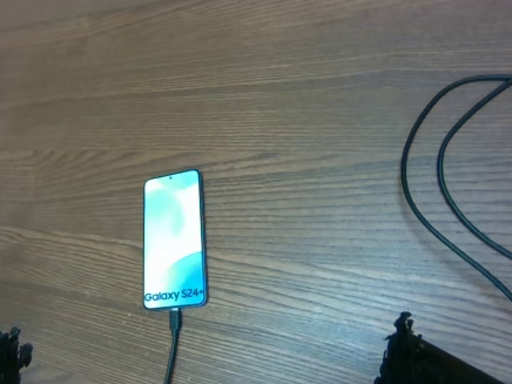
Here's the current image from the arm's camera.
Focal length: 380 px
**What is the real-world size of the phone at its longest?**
About 6.1 inches.

